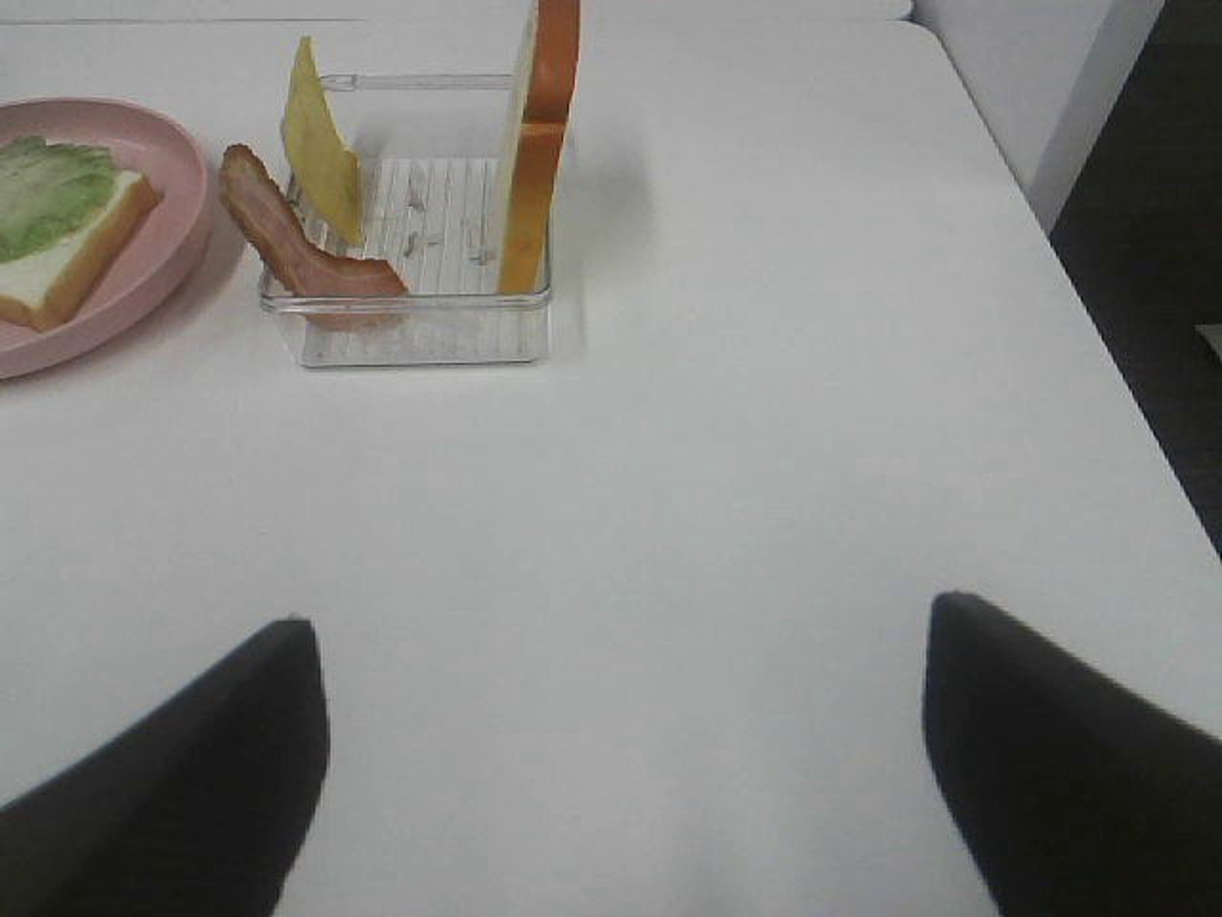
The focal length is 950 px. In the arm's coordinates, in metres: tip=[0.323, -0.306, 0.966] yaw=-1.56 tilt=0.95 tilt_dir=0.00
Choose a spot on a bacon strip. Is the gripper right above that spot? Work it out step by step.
Bacon strip: pixel (312, 272)
Going straight down, the gripper lands: below the image
Offset right in the image ≈ -0.128 m
Offset up in the image ≈ 0.267 m
Image right, in the arm's axes = (cos(yaw), sin(yaw)) = (cos(-1.56), sin(-1.56)) = (0.011, -1.000)
Image up, in the arm's axes = (-sin(yaw), cos(yaw)) = (1.000, 0.011)
Move = offset right × image right + offset up × image up = -0.128 × (0.011, -1.000) + 0.267 × (1.000, 0.011) = (0.266, 0.131) m
Target = tip + move = (0.323, -0.306) + (0.266, 0.131) = (0.589, -0.175) m
Length of the move = √(0.266² + 0.131²) = 0.297 m
Lined up (within 0.02 m)? 0.297 ≥ 0.02, so no
